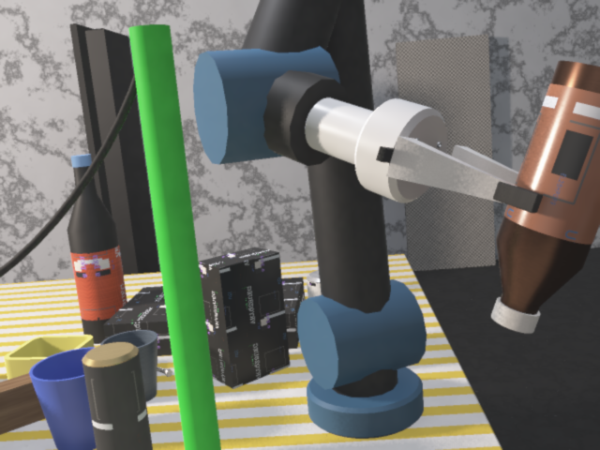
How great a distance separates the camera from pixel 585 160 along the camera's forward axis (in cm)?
38.9

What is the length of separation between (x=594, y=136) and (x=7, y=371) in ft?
2.545

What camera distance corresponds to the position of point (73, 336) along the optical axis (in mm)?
915

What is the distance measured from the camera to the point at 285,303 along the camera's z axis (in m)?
0.975

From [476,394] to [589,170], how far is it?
202.4 centimetres

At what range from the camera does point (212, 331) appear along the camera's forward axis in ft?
2.740

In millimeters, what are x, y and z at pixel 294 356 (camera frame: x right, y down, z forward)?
(-7, 187, 909)

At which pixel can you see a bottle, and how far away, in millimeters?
(95, 257), 1005 millimeters

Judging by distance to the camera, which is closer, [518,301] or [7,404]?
[518,301]

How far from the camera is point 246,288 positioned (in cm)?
81.8

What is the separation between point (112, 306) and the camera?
3.369ft

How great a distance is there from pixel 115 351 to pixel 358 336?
0.243 m

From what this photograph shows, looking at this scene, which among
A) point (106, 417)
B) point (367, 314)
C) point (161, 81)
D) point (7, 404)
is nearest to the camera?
point (161, 81)

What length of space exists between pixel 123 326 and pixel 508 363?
191.4 cm

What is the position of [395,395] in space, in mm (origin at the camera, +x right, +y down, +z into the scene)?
(103, 184, 691)

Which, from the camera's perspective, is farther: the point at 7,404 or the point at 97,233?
the point at 97,233

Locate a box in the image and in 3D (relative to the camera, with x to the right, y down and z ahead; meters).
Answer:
[245,315], at (-0.070, 0.116, 0.821)

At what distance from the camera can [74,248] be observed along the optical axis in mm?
1007

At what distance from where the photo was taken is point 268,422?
0.728 m
